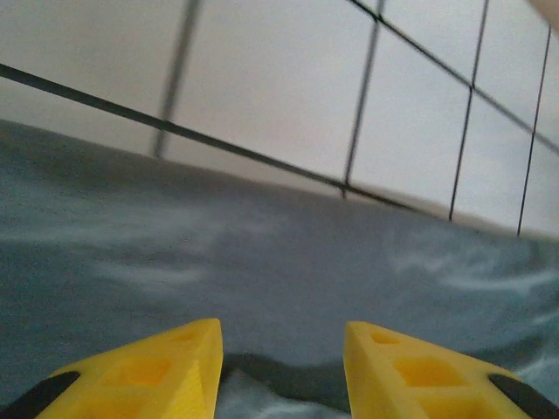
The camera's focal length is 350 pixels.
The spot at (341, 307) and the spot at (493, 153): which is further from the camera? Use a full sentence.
Given the spot at (341, 307) and the spot at (493, 153), the farther one from the lens is the spot at (493, 153).
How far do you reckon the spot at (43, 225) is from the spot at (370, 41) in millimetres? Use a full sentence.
The spot at (370, 41) lies at a distance from the spot at (43, 225) of about 184 millimeters.
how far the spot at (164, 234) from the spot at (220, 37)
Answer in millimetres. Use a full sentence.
distance from the spot at (164, 234) to the spot at (220, 37) is roughly 88 millimeters
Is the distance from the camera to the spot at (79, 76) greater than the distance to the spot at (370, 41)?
nope
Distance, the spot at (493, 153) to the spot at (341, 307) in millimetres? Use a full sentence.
Measured point to point, the spot at (493, 153) and the spot at (341, 307) are 181 millimeters apart.
